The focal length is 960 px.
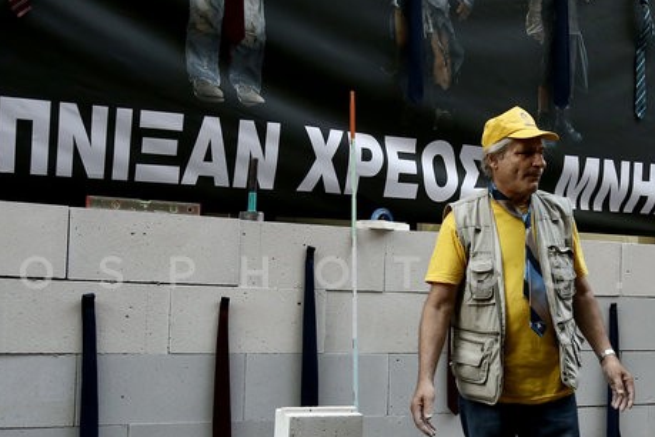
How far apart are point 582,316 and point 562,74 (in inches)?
103

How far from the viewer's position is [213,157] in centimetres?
537

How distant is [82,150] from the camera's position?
5.10 m

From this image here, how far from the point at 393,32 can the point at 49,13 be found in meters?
2.02

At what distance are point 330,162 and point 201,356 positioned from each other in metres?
1.36

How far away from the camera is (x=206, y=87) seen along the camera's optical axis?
5391mm

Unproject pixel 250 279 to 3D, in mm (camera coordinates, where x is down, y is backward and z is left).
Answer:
(334, -5248, 414)

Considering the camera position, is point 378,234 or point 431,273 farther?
point 378,234

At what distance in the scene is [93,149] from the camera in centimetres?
512

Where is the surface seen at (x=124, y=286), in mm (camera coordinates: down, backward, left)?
(353, -5000, 1033)

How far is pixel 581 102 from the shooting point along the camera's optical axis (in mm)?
6562

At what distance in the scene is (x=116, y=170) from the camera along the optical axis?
5167 millimetres

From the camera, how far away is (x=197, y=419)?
511cm

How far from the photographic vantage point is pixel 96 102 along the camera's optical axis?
203 inches

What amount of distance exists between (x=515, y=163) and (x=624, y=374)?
1.04 meters

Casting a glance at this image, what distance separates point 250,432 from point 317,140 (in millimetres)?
1707

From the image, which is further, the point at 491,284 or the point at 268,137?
the point at 268,137

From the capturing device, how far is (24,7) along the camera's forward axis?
16.5ft

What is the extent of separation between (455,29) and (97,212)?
2594mm

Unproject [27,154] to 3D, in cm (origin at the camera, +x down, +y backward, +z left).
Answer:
(-31, -500, 150)

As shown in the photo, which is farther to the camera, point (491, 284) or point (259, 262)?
point (259, 262)
